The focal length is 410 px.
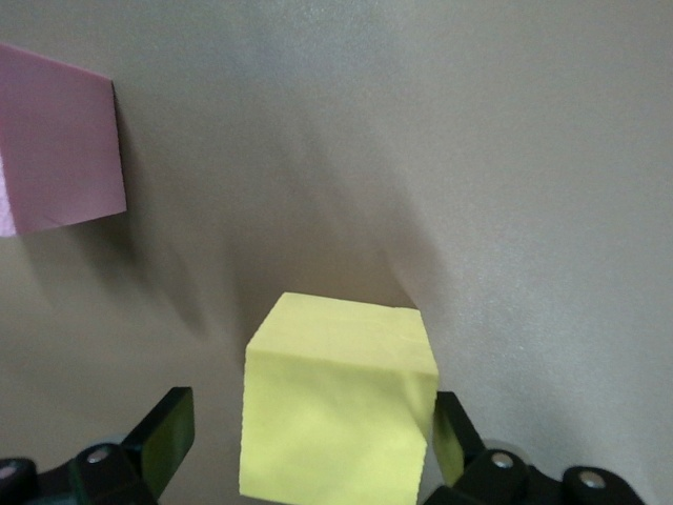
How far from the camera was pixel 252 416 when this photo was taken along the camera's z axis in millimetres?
138

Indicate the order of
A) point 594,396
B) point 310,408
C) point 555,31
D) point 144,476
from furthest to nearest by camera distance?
point 594,396
point 555,31
point 310,408
point 144,476

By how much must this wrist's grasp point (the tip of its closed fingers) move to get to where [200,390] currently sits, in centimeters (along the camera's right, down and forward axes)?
(-6.1, 0.6, 4.3)

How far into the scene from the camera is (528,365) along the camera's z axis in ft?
0.622

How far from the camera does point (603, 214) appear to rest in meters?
0.172

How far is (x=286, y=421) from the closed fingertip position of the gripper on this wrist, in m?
0.029

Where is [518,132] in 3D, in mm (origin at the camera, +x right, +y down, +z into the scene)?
(74, -52, 168)

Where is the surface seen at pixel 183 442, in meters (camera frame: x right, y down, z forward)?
(-0.055, 0.065, 0.141)

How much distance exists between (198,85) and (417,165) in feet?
0.331

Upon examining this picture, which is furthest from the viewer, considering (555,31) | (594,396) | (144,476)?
(594,396)

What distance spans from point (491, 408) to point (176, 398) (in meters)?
0.144

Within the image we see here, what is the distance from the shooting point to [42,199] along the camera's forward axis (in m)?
0.140

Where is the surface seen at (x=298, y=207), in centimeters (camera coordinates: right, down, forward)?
(-1.9, -2.2, 18.3)

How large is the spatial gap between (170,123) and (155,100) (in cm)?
1.2

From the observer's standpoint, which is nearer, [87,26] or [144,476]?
[144,476]

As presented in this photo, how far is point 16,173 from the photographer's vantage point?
0.130 metres

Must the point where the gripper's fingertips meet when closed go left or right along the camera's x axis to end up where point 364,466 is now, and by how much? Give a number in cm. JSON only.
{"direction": "right", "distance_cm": 1.9}

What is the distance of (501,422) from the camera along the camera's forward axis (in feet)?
0.647

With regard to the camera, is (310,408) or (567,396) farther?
(567,396)

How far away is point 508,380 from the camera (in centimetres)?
19.2

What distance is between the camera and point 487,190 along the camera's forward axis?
0.174 m

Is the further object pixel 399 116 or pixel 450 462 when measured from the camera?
pixel 399 116

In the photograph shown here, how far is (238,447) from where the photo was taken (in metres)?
0.212

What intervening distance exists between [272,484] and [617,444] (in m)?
0.166

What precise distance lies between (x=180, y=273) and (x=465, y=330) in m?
0.137

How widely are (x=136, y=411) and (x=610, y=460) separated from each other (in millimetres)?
240

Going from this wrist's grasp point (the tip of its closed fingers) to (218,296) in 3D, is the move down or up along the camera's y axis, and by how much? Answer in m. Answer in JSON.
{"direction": "up", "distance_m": 0.044}
